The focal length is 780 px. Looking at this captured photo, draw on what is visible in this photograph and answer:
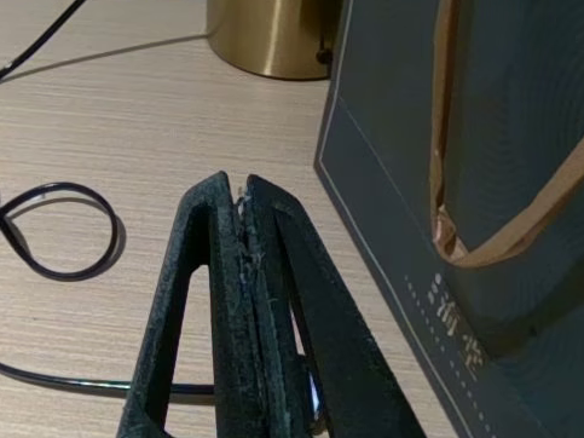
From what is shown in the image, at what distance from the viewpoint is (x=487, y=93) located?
29.8 centimetres

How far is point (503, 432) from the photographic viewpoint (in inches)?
12.78

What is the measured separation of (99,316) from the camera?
37.6cm

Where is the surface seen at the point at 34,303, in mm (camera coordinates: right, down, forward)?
(-129, 42, 377)

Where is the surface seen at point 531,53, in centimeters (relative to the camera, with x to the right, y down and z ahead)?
(7.7, -5.4, 27.2)

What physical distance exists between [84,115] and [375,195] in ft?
0.666

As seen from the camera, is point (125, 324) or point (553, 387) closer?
point (553, 387)

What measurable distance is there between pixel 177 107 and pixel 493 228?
26.8 cm

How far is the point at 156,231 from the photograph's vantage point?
0.425 meters

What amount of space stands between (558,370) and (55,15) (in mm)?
452

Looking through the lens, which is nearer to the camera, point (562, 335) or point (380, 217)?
point (562, 335)

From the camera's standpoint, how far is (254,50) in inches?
21.39

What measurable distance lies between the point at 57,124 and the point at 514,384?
31.5 cm

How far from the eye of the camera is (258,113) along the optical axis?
0.520 metres

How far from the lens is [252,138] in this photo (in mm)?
499

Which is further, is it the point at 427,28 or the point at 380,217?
the point at 380,217

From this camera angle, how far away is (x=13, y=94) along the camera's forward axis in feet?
1.654

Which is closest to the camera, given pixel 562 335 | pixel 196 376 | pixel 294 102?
pixel 562 335

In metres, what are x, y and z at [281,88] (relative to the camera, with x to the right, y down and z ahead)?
(-0.010, -0.089, 0.546)

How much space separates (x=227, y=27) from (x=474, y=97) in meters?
0.280

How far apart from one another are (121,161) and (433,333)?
0.211 meters

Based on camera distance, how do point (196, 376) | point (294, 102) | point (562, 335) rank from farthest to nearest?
point (294, 102) → point (196, 376) → point (562, 335)

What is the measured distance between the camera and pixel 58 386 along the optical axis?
343 mm
